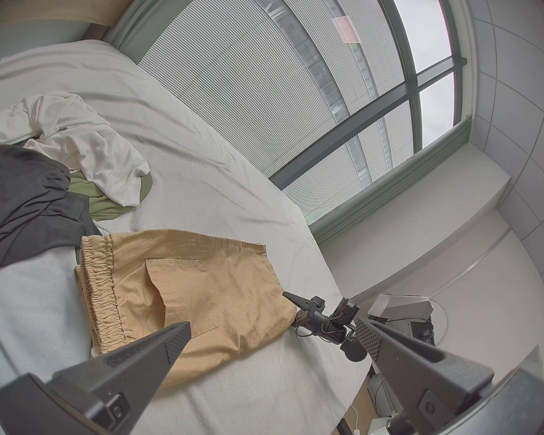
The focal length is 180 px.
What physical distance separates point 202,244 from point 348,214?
1.887 metres

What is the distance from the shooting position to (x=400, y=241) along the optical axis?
1725mm

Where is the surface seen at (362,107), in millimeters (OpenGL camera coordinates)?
(782, 964, -1314)

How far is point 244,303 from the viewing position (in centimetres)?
34.3

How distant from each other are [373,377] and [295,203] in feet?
8.250

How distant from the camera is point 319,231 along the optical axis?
198.1 centimetres

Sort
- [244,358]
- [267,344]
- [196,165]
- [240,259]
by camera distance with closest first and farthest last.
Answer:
[244,358] < [267,344] < [240,259] < [196,165]

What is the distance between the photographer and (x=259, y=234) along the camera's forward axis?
0.642 m

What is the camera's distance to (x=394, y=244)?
1.751 m

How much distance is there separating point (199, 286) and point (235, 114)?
3.861 feet

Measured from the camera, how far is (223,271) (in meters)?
0.364

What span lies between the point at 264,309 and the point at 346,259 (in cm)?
188.2

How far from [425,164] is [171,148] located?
242.7cm

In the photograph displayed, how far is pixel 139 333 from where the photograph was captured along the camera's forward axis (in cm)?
14.1

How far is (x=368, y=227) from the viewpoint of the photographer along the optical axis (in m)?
1.989

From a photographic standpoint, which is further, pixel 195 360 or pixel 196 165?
pixel 196 165

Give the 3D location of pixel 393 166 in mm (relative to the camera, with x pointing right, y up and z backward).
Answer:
(1404, 613, -1790)

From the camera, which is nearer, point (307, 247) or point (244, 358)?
point (244, 358)

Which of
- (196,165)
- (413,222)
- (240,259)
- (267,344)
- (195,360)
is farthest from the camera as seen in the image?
(413,222)

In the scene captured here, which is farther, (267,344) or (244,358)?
(267,344)

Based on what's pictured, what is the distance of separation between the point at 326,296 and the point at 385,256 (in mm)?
1368

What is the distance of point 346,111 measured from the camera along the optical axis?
130.9 cm

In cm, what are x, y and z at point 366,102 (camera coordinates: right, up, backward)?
(80.4, 100.6, -127.8)
